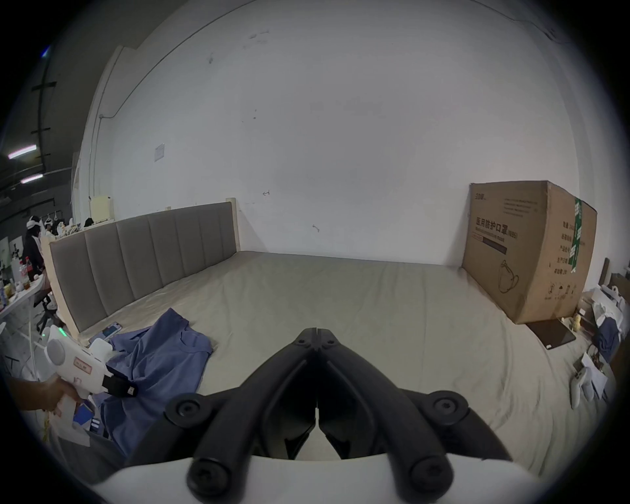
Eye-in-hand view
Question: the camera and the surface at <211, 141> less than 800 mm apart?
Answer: no

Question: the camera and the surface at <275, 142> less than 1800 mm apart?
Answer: yes

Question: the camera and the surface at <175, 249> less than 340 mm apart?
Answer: no

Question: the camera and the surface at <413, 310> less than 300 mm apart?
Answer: no

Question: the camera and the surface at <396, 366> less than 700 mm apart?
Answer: yes

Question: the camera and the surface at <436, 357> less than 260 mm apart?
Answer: no

